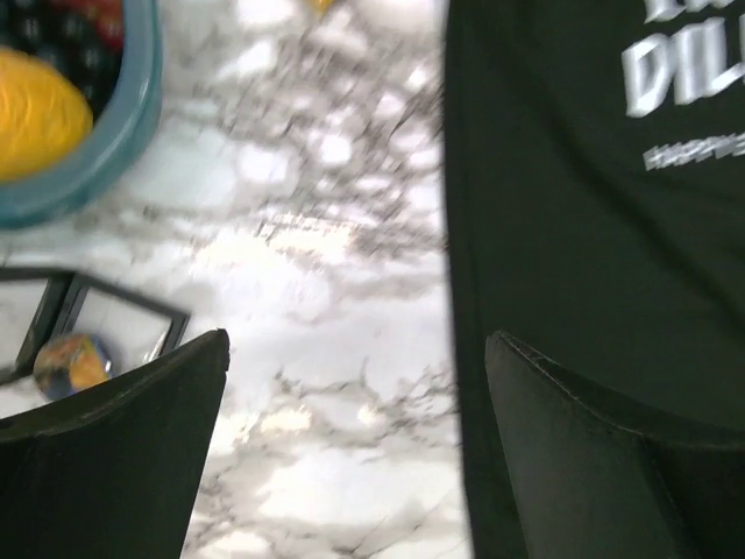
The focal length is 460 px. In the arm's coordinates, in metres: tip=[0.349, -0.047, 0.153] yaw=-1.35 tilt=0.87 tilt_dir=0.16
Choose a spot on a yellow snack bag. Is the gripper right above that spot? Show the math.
Yellow snack bag: at (44, 113)
Spot straight below the gripper: (350, 314)
Error right in the image ≈ -0.131 m
Error up in the image ≈ 0.093 m
Image right, in the arm's axes = (cos(yaw), sin(yaw)) = (cos(-1.35), sin(-1.35)) = (0.219, -0.976)
Image up, in the arm's axes = (-sin(yaw), cos(yaw)) = (0.976, 0.219)
Move = error right × image right + error up × image up = -0.131 × (0.219, -0.976) + 0.093 × (0.976, 0.219) = (0.062, 0.148) m
Target = tip + move = (0.349, -0.047) + (0.062, 0.148) = (0.411, 0.101) m
Length of the move = √(0.062² + 0.148²) = 0.160 m
Lined up (within 0.02 m)? 0.160 ≥ 0.02, so no
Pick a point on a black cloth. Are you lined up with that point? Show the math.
Black cloth: at (596, 113)
Spot straight below the gripper: (350, 314)
Error right in the image ≈ 0.158 m
Error up in the image ≈ 0.127 m
Image right, in the arm's axes = (cos(yaw), sin(yaw)) = (cos(-1.35), sin(-1.35)) = (0.219, -0.976)
Image up, in the arm's axes = (-sin(yaw), cos(yaw)) = (0.976, 0.219)
Move = error right × image right + error up × image up = 0.158 × (0.219, -0.976) + 0.127 × (0.976, 0.219) = (0.159, -0.126) m
Target = tip + move = (0.349, -0.047) + (0.159, -0.126) = (0.508, -0.173) m
Length of the move = √(0.159² + (-0.126)²) = 0.203 m
Lined up (within 0.02 m)? 0.203 ≥ 0.02, so no
